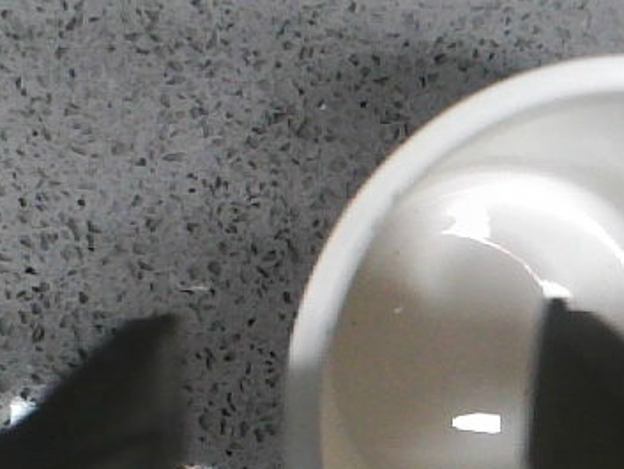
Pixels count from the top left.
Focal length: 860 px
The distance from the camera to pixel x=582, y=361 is 10.2 cm.
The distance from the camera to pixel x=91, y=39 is 19.4 cm.
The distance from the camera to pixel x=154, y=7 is 19.5 cm.
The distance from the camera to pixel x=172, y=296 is 19.3 cm.
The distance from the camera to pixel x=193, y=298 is 19.3 cm.
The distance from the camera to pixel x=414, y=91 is 19.6 cm.
